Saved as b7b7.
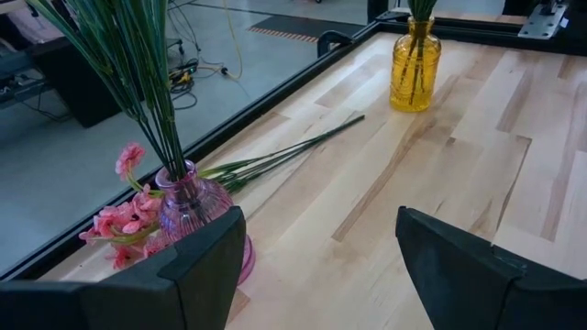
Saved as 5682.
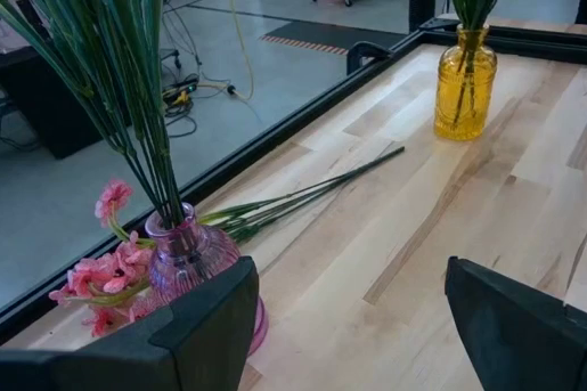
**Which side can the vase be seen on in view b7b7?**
right

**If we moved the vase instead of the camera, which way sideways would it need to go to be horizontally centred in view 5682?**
left

